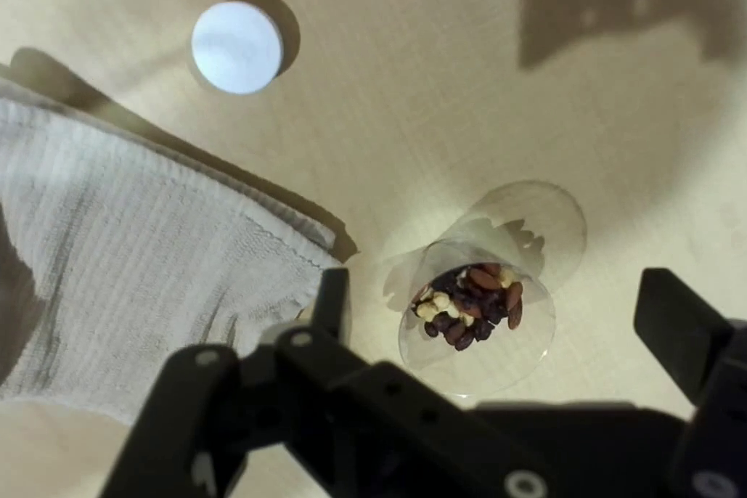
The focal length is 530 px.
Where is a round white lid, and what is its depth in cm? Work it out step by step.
Pixel: (237, 46)
Edges: (205, 78), (268, 15)
Span in pixels = sqrt((268 - 205)^2 + (78 - 15)^2) = 89 px
Physical span: about 4.5 cm
Distance = focal length * physical span / span in pixels = 530 * 4.5 / 89 = 26.8 cm
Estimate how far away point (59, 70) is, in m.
0.276
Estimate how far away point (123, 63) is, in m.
0.279
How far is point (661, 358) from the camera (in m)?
0.148
